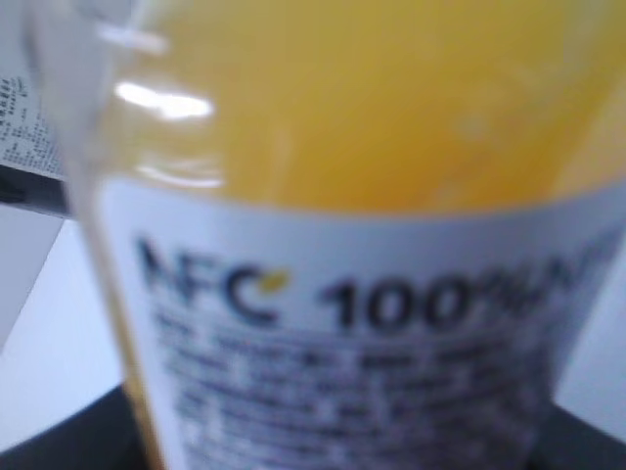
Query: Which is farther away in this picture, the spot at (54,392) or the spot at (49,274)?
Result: The spot at (49,274), by depth.
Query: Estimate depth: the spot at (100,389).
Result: Around 34.3 cm.
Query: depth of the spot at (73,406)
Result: Estimated at 36.1 cm.
